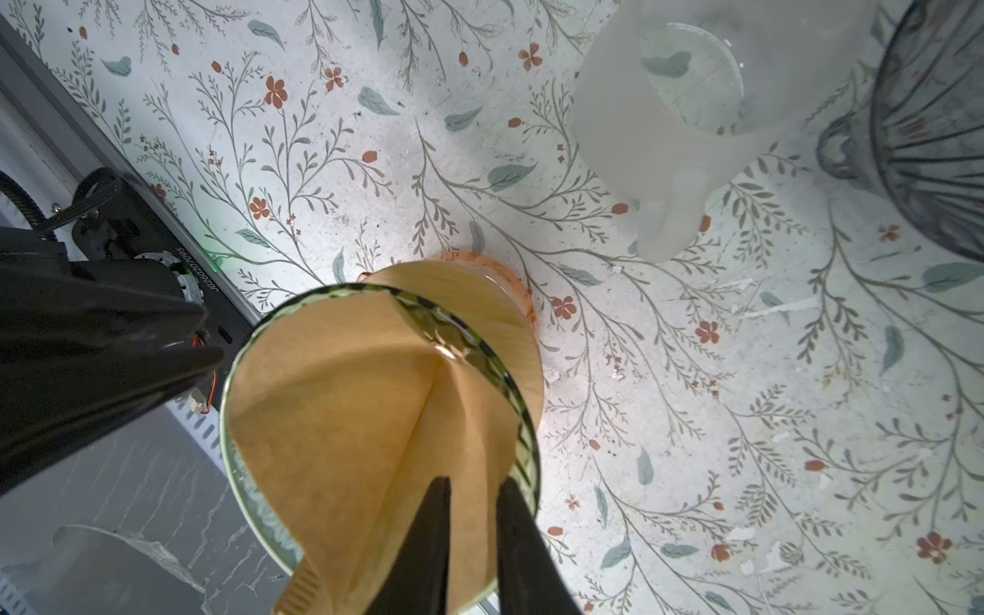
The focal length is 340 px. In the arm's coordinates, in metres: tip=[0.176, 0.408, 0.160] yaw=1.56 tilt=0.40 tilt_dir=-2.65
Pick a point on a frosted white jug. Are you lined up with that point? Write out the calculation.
Frosted white jug: at (702, 75)
Going straight down, the gripper lands at: (515, 351)
Error right in the picture ~ 0.104 m
Error up in the picture ~ 0.157 m
Picture right, in the arm's axes = (cos(yaw), sin(yaw)) = (cos(1.56), sin(1.56)) = (0.011, 1.000)
Picture up, in the arm's axes = (-sin(yaw), cos(yaw)) = (-1.000, 0.011)
Move = error right * picture right + error up * picture up = 0.104 * (0.011, 1.000) + 0.157 * (-1.000, 0.011) = (-0.156, 0.106) m
New position = tip + move = (0.176, 0.408) + (-0.156, 0.106) = (0.020, 0.514) m
Distance to move = sqrt((-0.156)**2 + 0.106**2) = 0.189 m
Lined up (within 0.02 m)? 0.189 >= 0.02, so no
